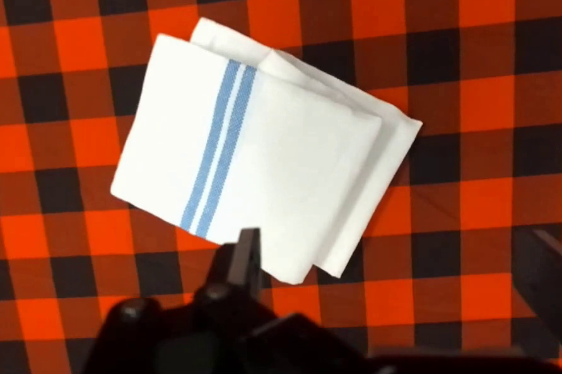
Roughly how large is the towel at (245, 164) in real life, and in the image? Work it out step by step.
Real span ≈ 17.9 cm
Edges: (135, 119), (342, 204)
Span in the image = √((342 − 135)² + (204 − 119)²) = 224 px
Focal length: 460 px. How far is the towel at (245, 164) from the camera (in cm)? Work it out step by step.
Depth = focal length × real span / span in the image = 460 × 17.9 / 224 = 36.8 cm
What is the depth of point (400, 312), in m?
0.41
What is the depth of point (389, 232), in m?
0.39
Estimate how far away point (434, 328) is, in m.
0.41
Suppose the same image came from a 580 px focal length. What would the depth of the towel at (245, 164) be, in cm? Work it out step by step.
Depth = focal length × real span / span in the image = 580 × 17.9 / 224 = 46.3 cm
